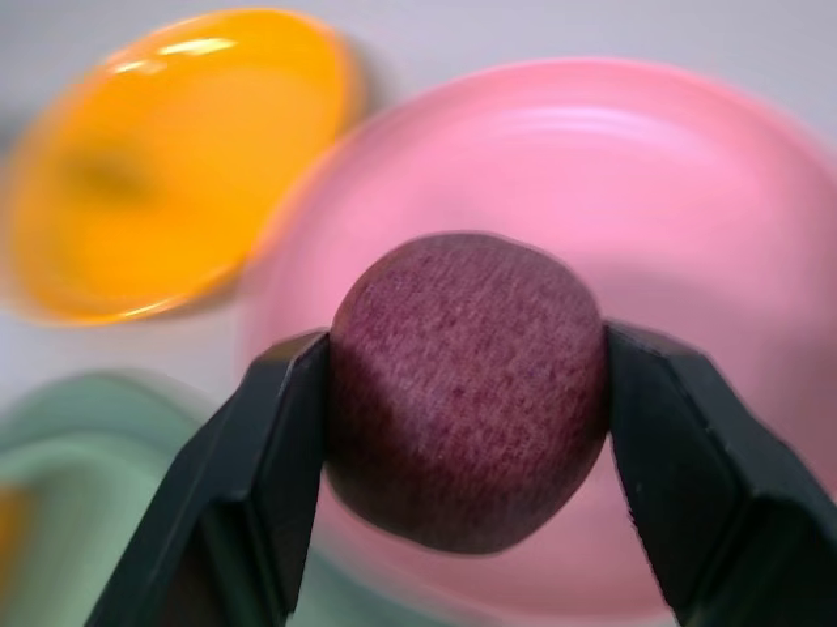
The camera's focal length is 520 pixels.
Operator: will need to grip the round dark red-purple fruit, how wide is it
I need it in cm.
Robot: Maybe 4.9cm.
